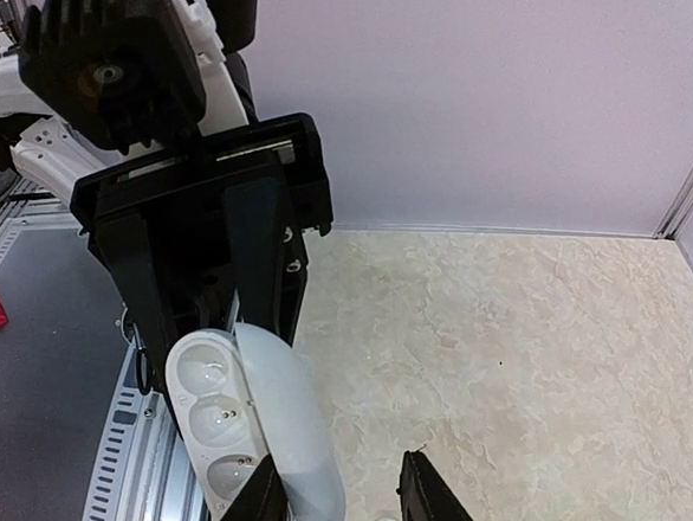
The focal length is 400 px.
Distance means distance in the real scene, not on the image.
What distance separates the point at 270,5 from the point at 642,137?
1.791 feet

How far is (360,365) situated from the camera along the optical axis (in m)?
0.420

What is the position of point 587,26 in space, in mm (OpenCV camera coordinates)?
(290, -280, 369)

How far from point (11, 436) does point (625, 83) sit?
89.6cm

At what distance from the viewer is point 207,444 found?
0.305 feet

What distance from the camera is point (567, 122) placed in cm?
47.3

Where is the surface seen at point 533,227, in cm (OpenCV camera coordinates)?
(31.0, -5.4, 61.9)

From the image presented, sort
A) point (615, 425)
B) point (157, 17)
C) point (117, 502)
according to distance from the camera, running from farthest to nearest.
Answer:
1. point (615, 425)
2. point (117, 502)
3. point (157, 17)

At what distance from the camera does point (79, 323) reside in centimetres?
44.4

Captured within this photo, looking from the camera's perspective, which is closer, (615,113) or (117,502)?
(117,502)

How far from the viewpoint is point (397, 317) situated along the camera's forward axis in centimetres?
46.0

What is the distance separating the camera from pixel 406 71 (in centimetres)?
44.1

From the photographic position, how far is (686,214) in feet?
1.777

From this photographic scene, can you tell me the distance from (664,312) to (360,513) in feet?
1.615

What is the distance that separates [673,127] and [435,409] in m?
0.544

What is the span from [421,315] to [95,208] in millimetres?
386

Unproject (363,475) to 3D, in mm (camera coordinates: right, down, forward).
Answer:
(17, 201, 341)

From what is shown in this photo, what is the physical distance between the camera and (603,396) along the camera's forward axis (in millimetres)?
382

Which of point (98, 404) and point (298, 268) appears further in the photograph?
point (98, 404)

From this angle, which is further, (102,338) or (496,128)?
(496,128)

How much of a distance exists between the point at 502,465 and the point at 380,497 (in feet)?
0.405

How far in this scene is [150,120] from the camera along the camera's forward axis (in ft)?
0.306

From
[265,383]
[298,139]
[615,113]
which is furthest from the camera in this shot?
[615,113]
